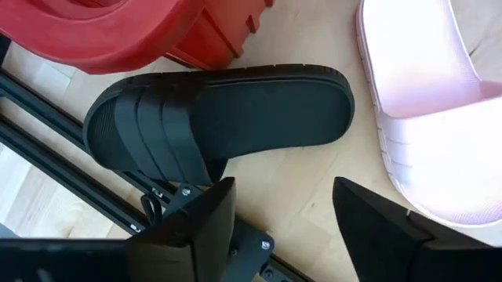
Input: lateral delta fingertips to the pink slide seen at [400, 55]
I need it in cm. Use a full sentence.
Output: The arm's lateral step to align the jaws with the pink slide seen at [400, 55] is 12.5 centimeters to the right.
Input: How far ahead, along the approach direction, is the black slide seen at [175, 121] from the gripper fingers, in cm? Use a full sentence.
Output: Only counting the approach direction, the black slide seen at [175, 121] is forward of the fingertip plane by 9.0 centimeters.
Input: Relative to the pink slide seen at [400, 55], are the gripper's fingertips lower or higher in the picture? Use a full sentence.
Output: In the picture, the gripper's fingertips appear lower than the pink slide seen at [400, 55].
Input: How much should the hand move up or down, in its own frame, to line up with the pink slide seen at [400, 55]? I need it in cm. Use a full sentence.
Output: The up/down offset of the pink slide seen at [400, 55] from the tool axis, in the end effector's frame, is 5.3 centimeters up.
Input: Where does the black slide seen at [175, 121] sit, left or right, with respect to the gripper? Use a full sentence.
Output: To center on the black slide seen at [175, 121], the arm must translate left.
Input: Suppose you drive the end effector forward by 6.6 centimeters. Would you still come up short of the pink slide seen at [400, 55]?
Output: yes
